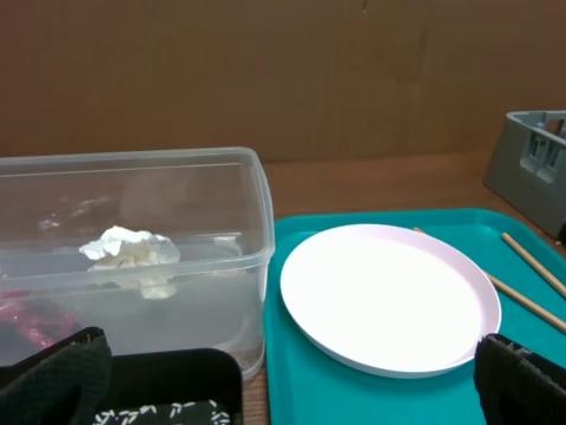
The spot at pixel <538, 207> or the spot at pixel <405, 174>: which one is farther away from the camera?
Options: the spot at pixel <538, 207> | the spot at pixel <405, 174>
the spot at pixel <405, 174>
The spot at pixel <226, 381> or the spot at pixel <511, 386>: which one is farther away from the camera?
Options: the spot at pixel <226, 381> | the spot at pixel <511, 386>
the spot at pixel <226, 381>
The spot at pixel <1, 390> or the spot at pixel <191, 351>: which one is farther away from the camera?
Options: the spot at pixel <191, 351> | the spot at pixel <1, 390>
the spot at pixel <191, 351>
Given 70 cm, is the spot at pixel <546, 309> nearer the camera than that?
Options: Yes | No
Yes
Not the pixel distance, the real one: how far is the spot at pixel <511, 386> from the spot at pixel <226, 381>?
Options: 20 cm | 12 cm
20 cm
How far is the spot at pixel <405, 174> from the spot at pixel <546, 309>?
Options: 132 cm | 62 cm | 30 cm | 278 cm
30 cm
